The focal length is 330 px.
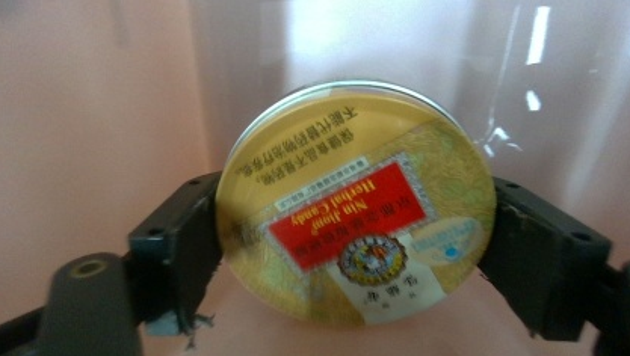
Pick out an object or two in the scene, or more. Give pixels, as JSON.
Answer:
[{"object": "round yellow candy tin", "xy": [357, 201]}]

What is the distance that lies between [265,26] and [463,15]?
6.8cm

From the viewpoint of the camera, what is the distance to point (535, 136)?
4.92 inches

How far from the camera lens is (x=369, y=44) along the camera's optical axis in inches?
4.68

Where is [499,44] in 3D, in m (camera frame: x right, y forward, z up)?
(0.062, 0.111, 0.045)

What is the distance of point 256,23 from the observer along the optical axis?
120mm

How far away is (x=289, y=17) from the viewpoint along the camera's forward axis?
118 mm

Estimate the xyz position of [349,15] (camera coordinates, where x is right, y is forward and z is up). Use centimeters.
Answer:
(1.2, 11.5, 5.7)

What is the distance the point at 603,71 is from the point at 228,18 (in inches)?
5.05

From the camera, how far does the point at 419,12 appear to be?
4.32 inches

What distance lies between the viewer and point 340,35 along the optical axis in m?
0.119

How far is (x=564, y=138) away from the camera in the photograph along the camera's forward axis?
123mm

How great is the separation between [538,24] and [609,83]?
0.031 m

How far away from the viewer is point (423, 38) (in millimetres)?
115
